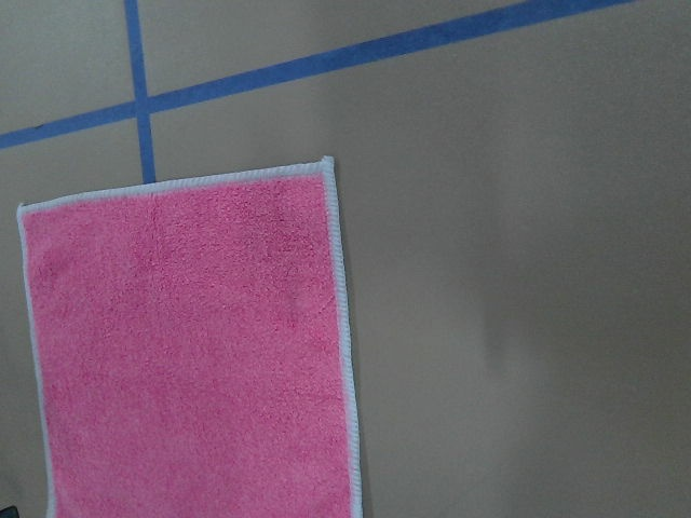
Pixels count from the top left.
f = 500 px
Which of pixel (511, 219) and pixel (185, 160) is at the front, depth-wise?
Options: pixel (185, 160) | pixel (511, 219)
Answer:
pixel (511, 219)
Find the distance between pixel (85, 22) and the camera.
Options: 31cm | 89cm | 53cm | 19cm
Answer:
31cm
what is distance of pixel (16, 426) to the camera
Options: 37cm | 18cm
Answer:
37cm
Which is farther away in this picture, pixel (554, 419) or pixel (288, 19)?
Options: pixel (288, 19) | pixel (554, 419)
Answer:
pixel (288, 19)
Is the separation between pixel (326, 366) and the camera under 10cm?
Options: Yes | No
Answer:
No
How distant is pixel (16, 426) from pixel (85, 22)?
Options: 19cm | 69cm | 45cm | 29cm
Answer:
29cm
